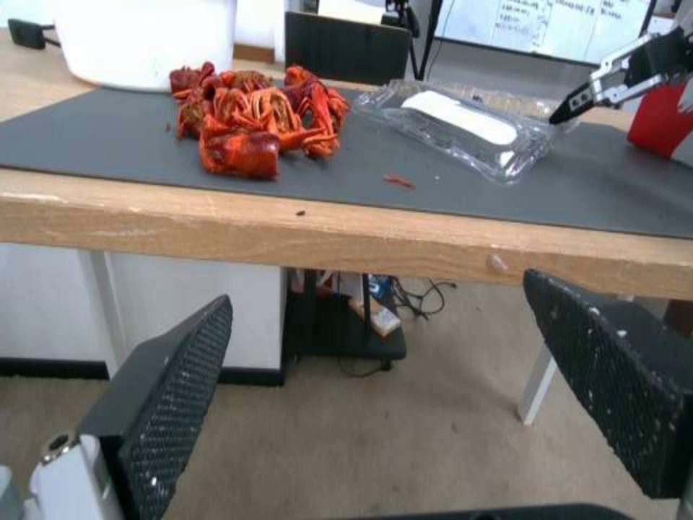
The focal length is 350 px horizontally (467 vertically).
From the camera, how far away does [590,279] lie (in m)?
0.230

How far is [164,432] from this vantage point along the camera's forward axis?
0.079 m

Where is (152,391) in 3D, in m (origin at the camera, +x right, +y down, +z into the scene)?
(-0.043, 0.021, 0.077)

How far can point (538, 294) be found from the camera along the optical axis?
0.361 feet

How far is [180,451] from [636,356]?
0.104 m

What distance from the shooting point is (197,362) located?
97 millimetres

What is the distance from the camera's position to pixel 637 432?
0.072m

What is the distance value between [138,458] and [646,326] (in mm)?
113

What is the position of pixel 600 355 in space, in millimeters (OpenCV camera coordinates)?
(60, 16, 82)

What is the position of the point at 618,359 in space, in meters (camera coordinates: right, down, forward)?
(0.060, 0.016, 0.077)

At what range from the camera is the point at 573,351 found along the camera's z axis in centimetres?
9.3

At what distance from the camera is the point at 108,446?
6.7 cm

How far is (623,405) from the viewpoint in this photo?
76 mm

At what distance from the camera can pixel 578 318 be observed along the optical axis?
9.0 cm
